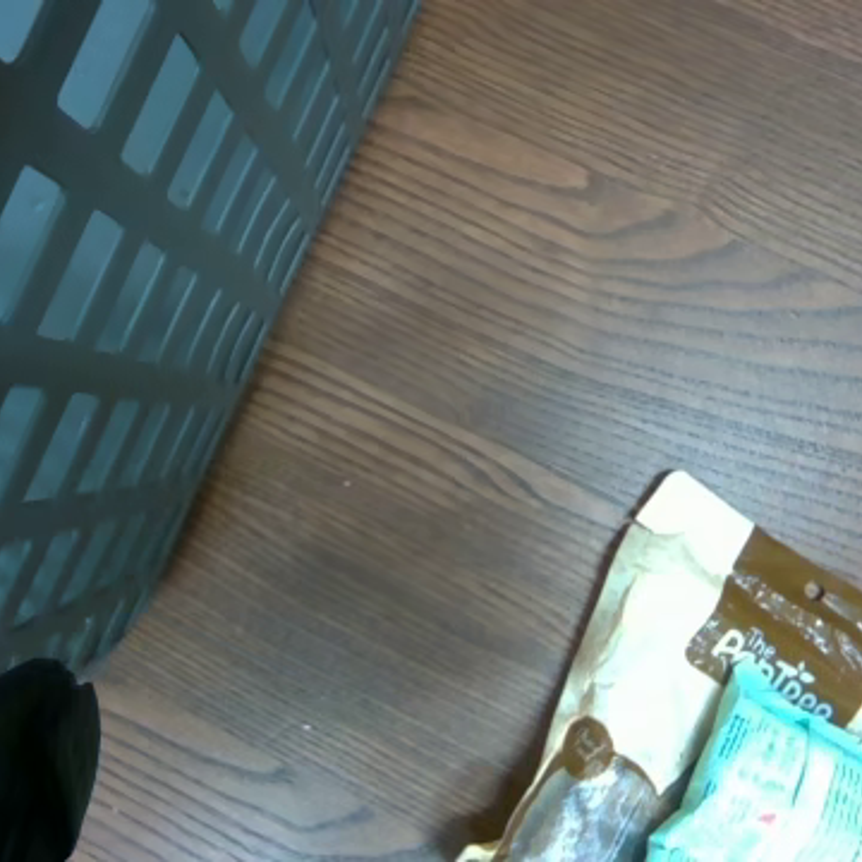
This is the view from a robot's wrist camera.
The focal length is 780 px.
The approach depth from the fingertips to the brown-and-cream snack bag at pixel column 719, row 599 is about 17.8 centimeters.
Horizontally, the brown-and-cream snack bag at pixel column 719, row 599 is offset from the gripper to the right.
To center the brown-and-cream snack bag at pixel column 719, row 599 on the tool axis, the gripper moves 10.4 centimeters right and 12.3 centimeters down.
